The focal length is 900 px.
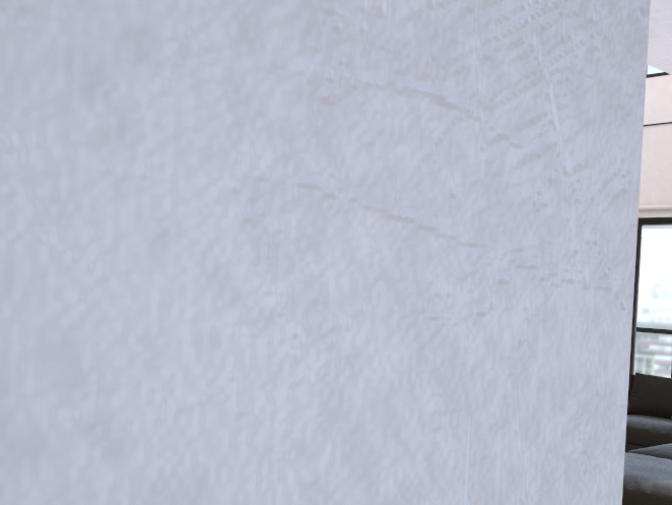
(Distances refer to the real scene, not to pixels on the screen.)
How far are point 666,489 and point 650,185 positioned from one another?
13.7 ft

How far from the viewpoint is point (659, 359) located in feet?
25.9

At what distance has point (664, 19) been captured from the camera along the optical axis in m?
2.43

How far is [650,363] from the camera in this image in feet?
26.1

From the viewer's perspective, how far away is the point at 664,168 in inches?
312

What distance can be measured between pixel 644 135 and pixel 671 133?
27 cm

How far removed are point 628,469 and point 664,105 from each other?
4.26m

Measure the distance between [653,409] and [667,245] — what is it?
5.12ft

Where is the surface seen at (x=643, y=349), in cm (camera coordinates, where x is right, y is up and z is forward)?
(278, -87, 803)

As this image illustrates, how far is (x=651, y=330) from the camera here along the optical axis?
315 inches

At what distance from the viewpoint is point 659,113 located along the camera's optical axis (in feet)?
26.3

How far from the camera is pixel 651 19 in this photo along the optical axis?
2439 millimetres

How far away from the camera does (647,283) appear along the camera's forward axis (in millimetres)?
8048

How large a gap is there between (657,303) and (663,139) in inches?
57.0

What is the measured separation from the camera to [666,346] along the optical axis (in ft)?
25.8

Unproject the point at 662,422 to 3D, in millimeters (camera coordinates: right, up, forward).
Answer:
(2504, -1297, 6764)

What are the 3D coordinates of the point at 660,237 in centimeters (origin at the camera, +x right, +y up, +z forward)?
(291, 13, 799)
